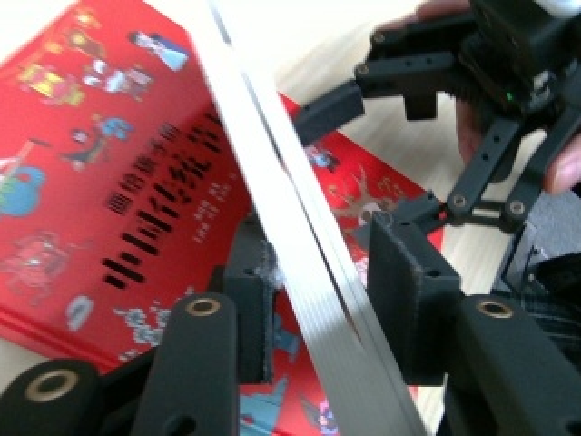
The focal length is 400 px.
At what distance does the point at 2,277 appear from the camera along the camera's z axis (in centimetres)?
14.3

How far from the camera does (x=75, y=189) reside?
0.537ft

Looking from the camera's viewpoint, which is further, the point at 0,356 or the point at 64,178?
the point at 64,178

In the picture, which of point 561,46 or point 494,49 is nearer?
point 561,46

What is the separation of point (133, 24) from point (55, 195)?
0.105 m

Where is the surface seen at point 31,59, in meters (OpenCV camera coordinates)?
(-0.117, -0.072, 0.176)

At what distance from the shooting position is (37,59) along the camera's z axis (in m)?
0.177

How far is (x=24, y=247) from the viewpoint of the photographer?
0.149 meters

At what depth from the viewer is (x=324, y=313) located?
0.081 metres

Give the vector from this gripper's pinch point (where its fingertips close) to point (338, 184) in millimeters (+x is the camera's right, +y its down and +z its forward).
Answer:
(19, -27, 115)

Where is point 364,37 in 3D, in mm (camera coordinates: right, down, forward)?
(58, -143, 311)

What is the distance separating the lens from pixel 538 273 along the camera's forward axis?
125.9 cm

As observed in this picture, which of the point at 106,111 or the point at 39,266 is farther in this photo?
the point at 106,111

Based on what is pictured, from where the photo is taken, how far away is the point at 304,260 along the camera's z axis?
8.3 centimetres

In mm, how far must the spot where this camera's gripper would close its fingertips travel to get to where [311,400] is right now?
96

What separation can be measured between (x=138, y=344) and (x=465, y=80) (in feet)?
0.619

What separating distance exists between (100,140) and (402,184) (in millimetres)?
175

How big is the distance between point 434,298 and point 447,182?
0.783 feet

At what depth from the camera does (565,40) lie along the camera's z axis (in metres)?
0.146

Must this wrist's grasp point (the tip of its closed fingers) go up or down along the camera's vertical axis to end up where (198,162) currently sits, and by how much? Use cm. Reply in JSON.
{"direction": "up", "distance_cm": 3.5}

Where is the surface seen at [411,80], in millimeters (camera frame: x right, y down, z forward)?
(62, -70, 202)

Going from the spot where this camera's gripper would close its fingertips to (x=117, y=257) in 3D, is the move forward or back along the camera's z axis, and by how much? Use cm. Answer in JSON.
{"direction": "forward", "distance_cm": 4.8}

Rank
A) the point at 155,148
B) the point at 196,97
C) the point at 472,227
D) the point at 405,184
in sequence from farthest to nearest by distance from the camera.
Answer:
the point at 472,227 → the point at 405,184 → the point at 196,97 → the point at 155,148

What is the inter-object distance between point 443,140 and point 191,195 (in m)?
0.212

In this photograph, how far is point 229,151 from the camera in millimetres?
204

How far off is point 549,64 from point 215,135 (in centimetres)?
15.1

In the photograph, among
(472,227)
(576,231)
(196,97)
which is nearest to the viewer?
(196,97)
